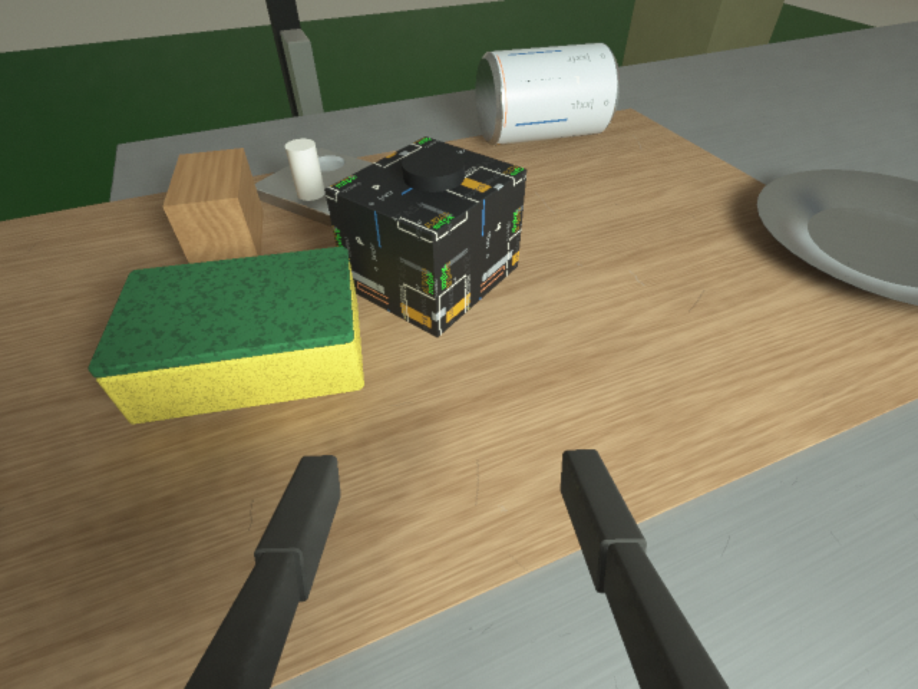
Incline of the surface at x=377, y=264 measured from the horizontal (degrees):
90
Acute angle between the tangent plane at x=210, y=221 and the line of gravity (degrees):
0
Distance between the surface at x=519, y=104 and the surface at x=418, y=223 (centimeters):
23
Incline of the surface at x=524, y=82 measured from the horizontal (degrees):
53
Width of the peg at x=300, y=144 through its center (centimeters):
2
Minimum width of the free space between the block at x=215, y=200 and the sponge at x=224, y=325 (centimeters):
5
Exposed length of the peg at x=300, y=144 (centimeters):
4
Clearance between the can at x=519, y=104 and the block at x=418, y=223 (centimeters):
13
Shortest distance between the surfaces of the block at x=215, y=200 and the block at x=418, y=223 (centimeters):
7
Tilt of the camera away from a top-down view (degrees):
45
